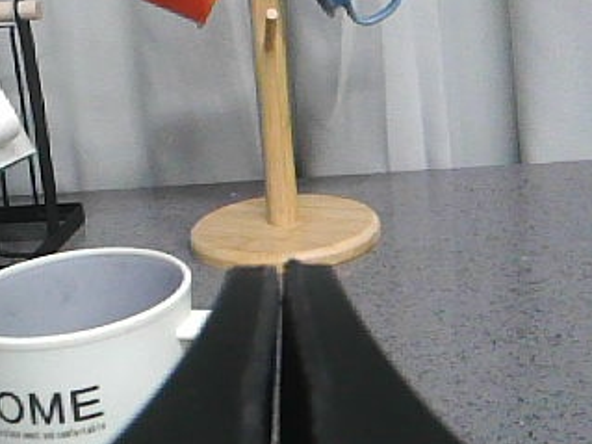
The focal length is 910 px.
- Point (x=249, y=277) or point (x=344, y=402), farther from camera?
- Point (x=249, y=277).
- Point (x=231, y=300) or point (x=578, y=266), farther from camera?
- Point (x=578, y=266).
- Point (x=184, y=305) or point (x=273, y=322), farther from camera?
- Point (x=184, y=305).
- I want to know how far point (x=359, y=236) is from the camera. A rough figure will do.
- It's roughly 0.62 m from the lens.
